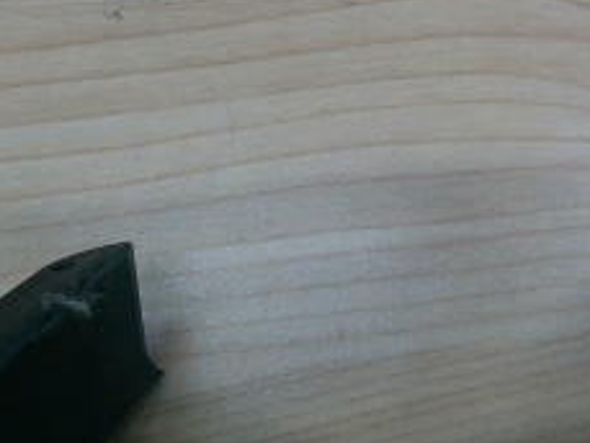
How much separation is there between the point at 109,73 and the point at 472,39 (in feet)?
0.273

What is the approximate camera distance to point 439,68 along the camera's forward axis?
0.413 ft

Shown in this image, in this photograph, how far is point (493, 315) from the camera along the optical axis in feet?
0.322

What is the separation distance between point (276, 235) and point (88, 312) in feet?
0.137

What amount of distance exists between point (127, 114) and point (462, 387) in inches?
3.53

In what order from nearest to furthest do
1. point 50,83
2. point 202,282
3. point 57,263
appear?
point 57,263 < point 202,282 < point 50,83

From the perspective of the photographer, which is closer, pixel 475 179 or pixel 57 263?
pixel 57 263

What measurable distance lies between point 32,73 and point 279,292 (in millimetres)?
78

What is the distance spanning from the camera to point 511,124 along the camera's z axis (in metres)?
0.117

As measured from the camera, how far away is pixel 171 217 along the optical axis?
115 millimetres

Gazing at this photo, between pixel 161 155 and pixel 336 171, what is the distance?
37mm

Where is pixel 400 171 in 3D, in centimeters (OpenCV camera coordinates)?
(2.2, -1.0, 11.4)

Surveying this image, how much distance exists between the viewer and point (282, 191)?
0.377 feet

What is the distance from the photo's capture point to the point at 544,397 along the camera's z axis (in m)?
0.090

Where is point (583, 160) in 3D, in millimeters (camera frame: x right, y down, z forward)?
(60, -13, 111)

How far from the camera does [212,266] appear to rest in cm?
10.9

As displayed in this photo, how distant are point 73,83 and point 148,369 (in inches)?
2.78

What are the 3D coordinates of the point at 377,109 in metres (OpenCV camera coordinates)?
(0.018, -0.024, 0.122)

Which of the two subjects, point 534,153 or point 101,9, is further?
point 101,9

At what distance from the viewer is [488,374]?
0.307ft

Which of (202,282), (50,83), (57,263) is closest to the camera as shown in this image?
(57,263)

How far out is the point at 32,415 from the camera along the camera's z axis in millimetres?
69

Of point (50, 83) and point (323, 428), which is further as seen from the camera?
point (50, 83)
